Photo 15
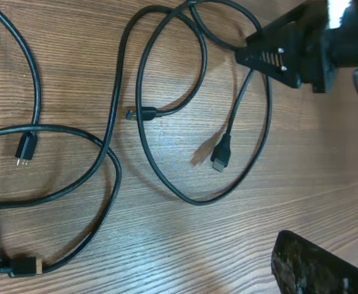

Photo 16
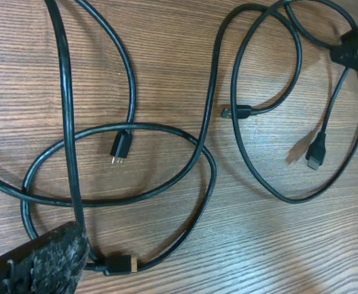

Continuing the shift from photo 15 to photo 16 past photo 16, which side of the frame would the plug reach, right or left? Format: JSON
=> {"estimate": "right"}
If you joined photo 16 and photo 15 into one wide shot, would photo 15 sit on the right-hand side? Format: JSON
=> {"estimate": "yes"}
